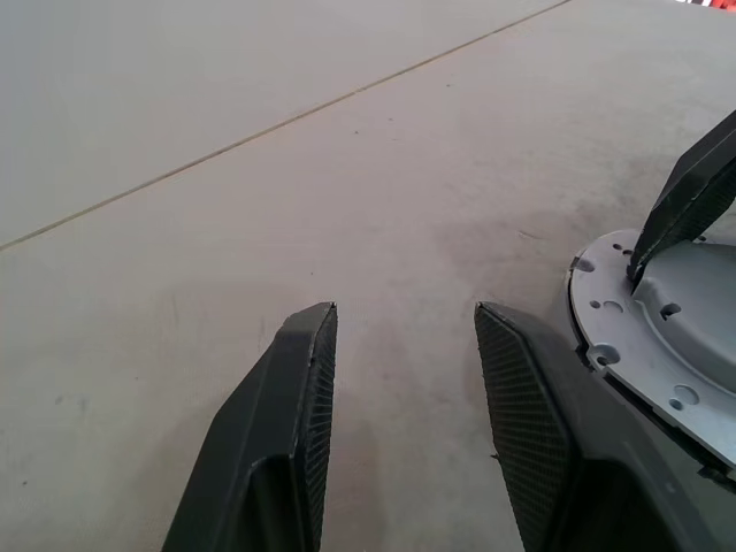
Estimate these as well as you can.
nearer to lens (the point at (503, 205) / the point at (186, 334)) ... the point at (186, 334)
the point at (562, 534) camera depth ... 6.3 centimetres
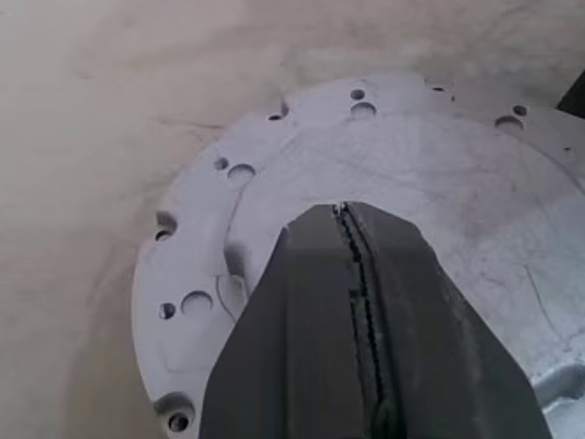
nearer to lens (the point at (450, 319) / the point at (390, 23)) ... the point at (450, 319)
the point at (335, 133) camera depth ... 13.3 centimetres
